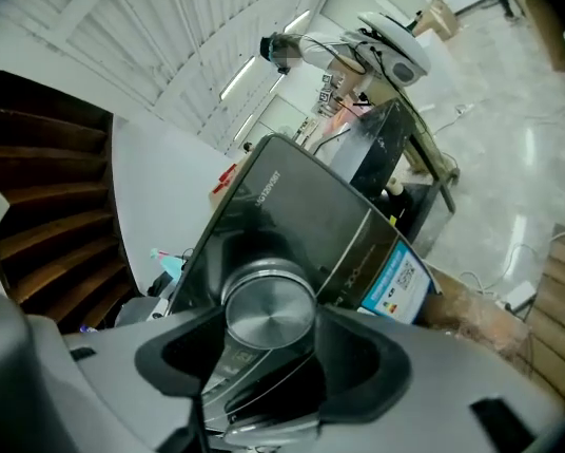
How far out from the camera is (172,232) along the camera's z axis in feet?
4.505

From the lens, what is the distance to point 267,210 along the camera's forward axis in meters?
0.102

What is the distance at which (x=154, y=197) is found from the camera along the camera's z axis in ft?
4.112

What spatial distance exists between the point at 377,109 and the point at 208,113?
3.767 metres

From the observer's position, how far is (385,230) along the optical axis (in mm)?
121

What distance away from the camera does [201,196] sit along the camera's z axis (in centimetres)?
141.8

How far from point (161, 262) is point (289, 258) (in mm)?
582

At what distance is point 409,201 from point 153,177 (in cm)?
204.1

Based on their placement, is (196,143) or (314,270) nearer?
(314,270)

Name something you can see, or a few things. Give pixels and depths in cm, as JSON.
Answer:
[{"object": "silver dial", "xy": [269, 313], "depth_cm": 9.2}]

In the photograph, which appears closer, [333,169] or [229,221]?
[229,221]

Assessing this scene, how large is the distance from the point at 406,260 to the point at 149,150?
1.904 meters

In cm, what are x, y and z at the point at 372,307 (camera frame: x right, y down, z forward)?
(8.4, 7.4, 12.8)

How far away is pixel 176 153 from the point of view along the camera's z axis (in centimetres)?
127.0

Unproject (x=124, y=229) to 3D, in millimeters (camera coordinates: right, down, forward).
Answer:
(-1620, 32, 1195)

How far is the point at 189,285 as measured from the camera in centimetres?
9.9

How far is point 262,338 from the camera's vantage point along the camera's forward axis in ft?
0.309

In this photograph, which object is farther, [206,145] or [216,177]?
[206,145]
